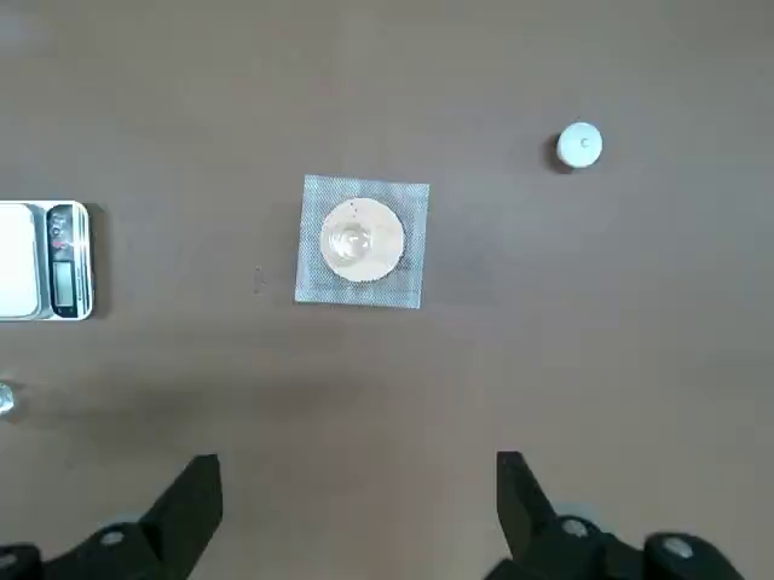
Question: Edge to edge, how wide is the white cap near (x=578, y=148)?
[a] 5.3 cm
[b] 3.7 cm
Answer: a

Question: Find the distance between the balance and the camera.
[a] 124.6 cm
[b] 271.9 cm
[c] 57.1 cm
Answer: c

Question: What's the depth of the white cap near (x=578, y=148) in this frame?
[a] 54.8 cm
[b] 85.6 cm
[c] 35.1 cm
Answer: a

